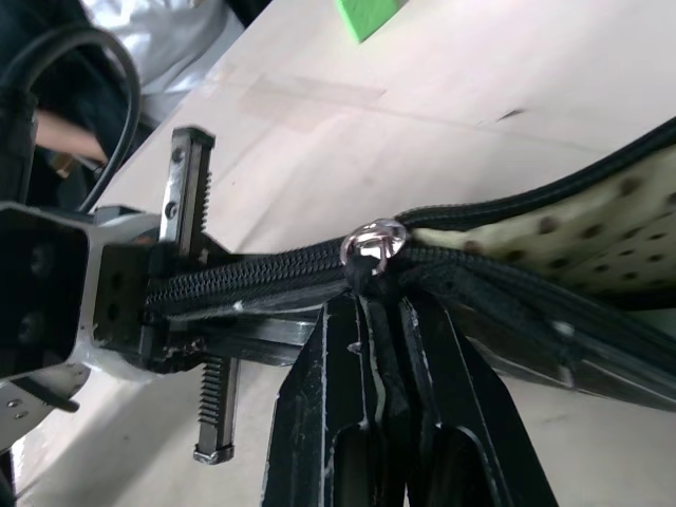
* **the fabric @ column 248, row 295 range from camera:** 113 mm
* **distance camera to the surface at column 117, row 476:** 255 mm
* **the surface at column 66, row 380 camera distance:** 213 mm
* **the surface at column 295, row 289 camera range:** 99 mm
